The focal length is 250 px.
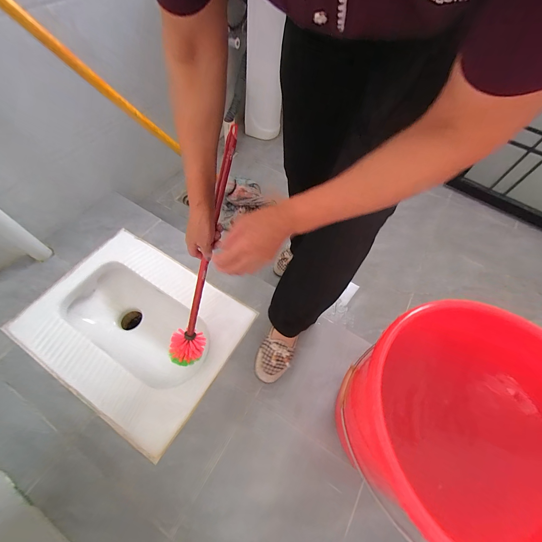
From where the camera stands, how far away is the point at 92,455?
562mm

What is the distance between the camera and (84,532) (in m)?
0.489

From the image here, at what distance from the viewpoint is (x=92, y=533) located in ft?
1.608

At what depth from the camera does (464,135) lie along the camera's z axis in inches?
9.66

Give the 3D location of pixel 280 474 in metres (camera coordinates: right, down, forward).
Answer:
(0.020, 0.455, 0.558)

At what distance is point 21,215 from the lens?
739 mm

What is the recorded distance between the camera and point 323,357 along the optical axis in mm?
708

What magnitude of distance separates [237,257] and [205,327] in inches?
17.13

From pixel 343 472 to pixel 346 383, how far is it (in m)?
0.233

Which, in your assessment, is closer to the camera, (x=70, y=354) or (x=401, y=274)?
(x=70, y=354)

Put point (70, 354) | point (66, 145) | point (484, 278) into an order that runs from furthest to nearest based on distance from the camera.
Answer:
point (484, 278) → point (66, 145) → point (70, 354)

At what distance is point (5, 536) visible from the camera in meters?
0.484

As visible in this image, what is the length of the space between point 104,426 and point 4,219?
719 millimetres

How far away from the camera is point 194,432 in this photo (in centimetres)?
60.1

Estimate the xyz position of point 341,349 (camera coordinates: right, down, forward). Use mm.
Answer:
(196, 223, 713)

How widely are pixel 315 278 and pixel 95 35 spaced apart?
91.4cm

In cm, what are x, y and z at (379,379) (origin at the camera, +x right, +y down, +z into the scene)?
(15.4, 15.6, 36.2)

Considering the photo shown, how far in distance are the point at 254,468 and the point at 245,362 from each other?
236mm

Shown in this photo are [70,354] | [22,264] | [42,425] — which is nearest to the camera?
[42,425]

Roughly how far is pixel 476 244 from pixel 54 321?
1.624m

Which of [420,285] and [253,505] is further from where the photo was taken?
[420,285]

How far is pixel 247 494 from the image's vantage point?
21.07 inches

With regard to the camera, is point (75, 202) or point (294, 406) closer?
point (294, 406)
